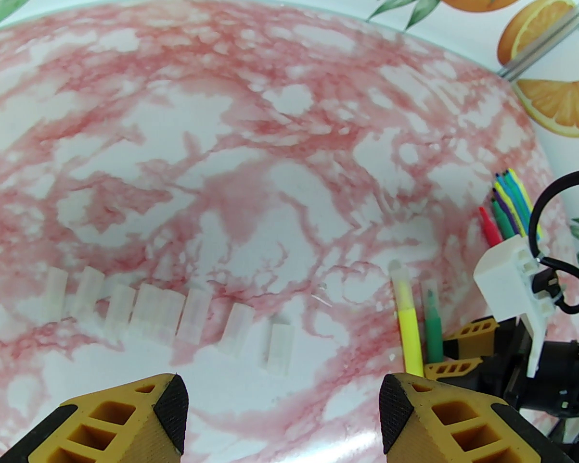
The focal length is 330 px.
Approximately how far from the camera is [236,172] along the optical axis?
0.248m

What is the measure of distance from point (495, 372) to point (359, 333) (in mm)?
114

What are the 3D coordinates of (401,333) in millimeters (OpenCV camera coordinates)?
(94, 85, 252)

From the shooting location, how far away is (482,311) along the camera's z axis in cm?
30.0

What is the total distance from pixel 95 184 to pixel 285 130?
16.5cm

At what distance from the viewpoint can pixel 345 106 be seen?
312mm

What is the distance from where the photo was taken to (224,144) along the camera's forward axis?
252 mm

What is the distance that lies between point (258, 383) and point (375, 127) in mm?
263

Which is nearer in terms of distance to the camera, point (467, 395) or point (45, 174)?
point (467, 395)

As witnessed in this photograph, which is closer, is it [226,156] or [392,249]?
[226,156]

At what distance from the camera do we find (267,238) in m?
0.241

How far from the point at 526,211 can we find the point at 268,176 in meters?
0.374

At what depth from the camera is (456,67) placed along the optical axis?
45.3cm

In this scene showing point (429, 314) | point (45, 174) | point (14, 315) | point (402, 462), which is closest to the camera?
point (402, 462)

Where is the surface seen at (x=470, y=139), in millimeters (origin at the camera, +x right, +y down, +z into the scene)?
(251, -127, 385)

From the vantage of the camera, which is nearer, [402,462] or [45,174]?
[402,462]

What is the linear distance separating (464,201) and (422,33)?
1.131 feet

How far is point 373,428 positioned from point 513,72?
78.5 cm

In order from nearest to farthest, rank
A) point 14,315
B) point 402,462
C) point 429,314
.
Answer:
point 402,462, point 14,315, point 429,314

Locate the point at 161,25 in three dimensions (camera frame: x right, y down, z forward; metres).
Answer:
(-0.133, -0.218, 0.269)

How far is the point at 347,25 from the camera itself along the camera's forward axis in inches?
14.59

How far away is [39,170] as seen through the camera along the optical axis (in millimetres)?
191

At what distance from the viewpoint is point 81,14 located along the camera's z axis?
240 millimetres
